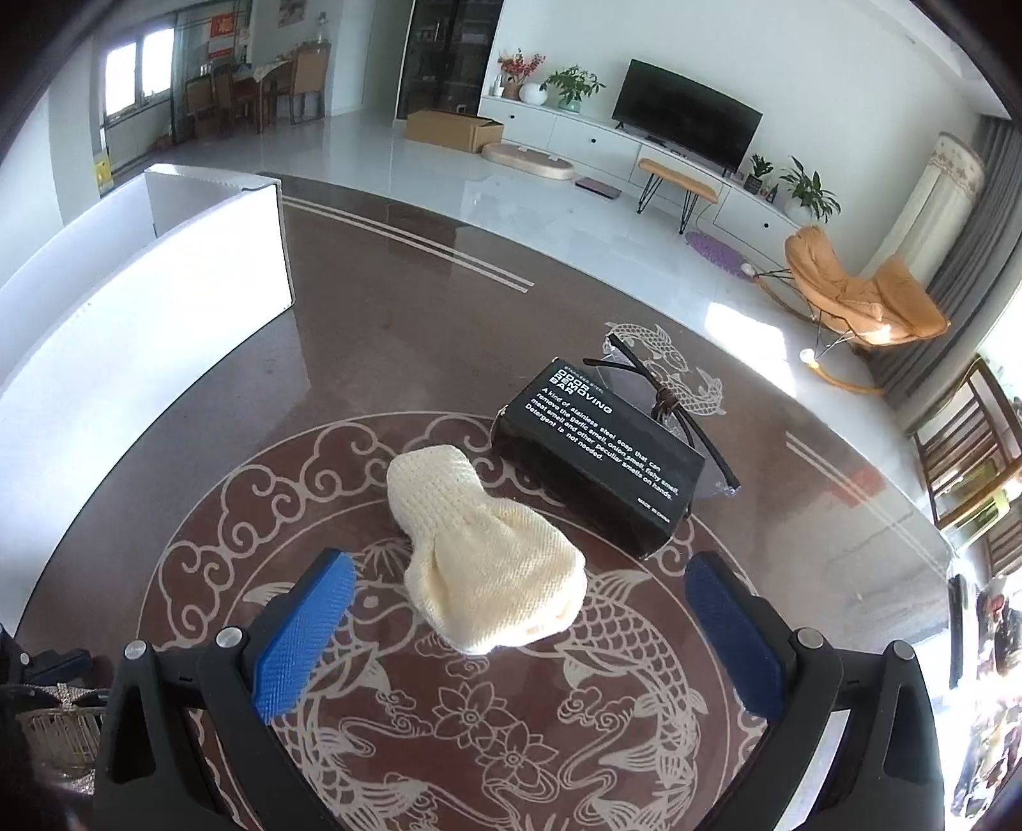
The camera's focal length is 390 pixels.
How long is the black box in cm? Answer in a sentence.
From one end to the other, the black box is roughly 10.0 cm.
Taking depth into account, what's the distance between the black box near (601, 454) and the cream knitted cloth near (491, 573) in cm? Answer in a sentence.
The real-world distance between the black box near (601, 454) and the cream knitted cloth near (491, 573) is approximately 8.2 cm.
Jaw opening for the black box in cm? Answer in a sentence.
For the black box, the width is 6.2 cm.
How far away from the viewer does the black box sit in cm? Answer in a sentence.
The picture puts the black box at a depth of 18.5 cm.
